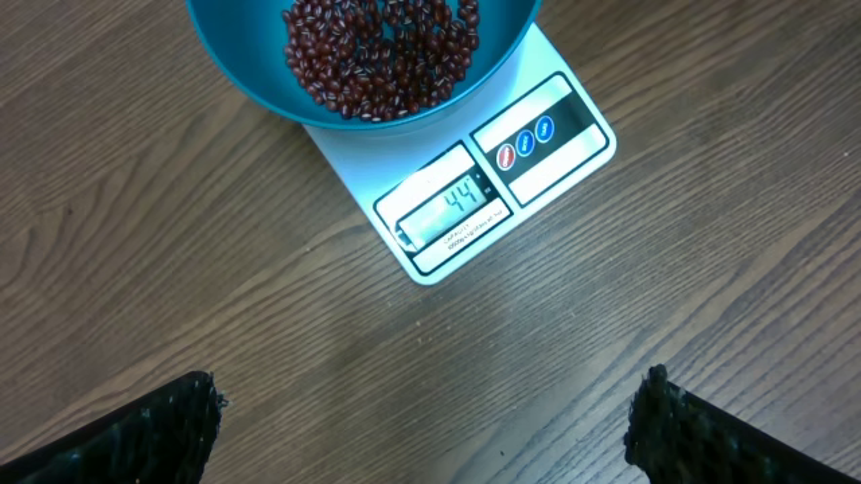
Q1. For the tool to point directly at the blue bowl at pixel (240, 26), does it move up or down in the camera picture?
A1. up

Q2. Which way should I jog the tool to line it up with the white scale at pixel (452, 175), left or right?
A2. right

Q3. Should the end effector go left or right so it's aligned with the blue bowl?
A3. left

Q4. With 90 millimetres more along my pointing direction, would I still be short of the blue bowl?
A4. yes

